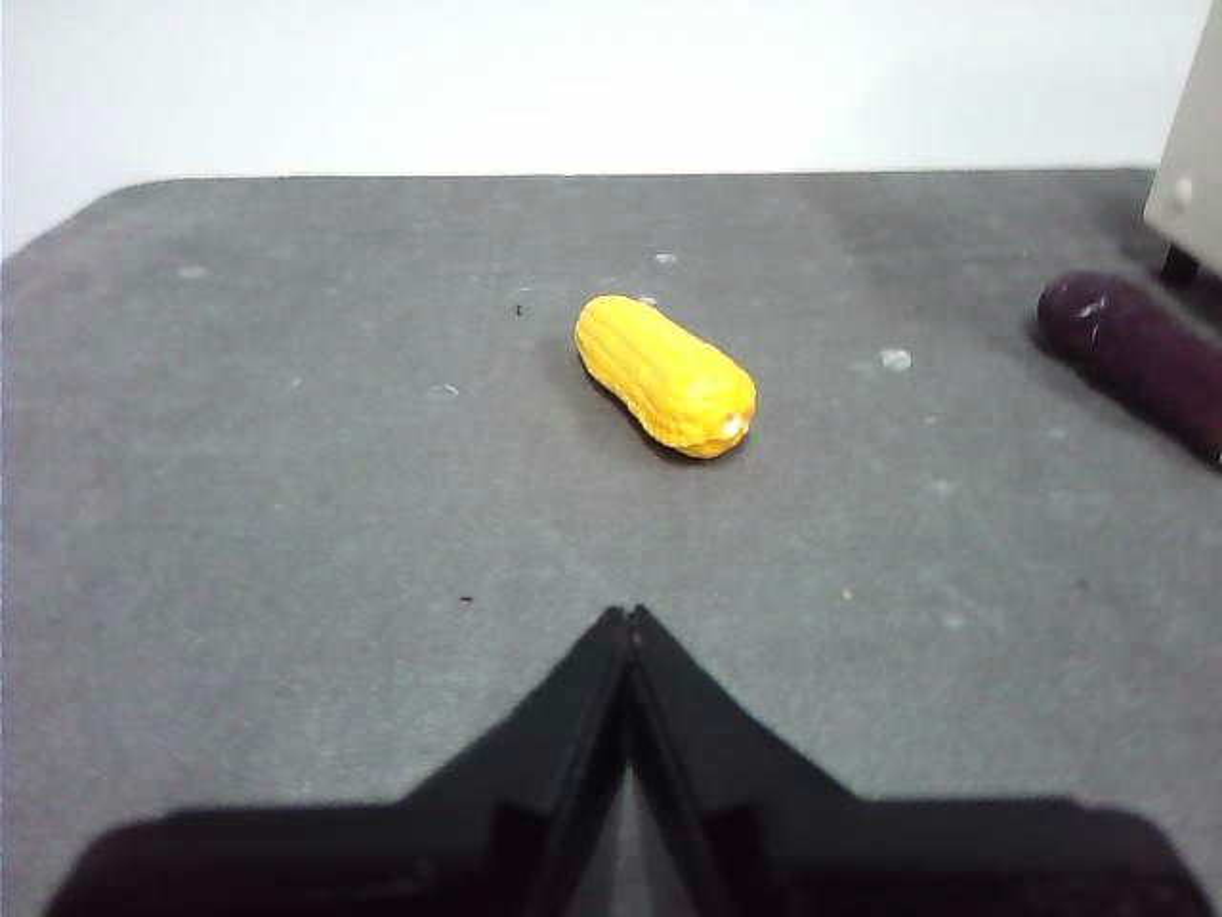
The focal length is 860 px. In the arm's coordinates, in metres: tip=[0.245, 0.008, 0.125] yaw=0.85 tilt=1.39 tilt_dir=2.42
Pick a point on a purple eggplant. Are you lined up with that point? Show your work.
Purple eggplant: at (1100, 319)
Going straight down, the gripper lands: below the image
Offset right in the image ≈ 0.230 m
Offset up in the image ≈ 0.307 m
Image right, in the arm's axes = (cos(yaw), sin(yaw)) = (cos(0.85), sin(0.85)) = (0.660, 0.751)
Image up, in the arm's axes = (-sin(yaw), cos(yaw)) = (-0.751, 0.660)
Move = offset right × image right + offset up × image up = 0.230 × (0.660, 0.751) + 0.307 × (-0.751, 0.660) = (-0.079, 0.375) m
Target = tip + move = (0.245, 0.008) + (-0.079, 0.375) = (0.166, 0.383) m
Length of the move = √((-0.079)² + 0.375²) = 0.383 m
Lined up (within 0.02 m)? 0.383 ≥ 0.02, so no
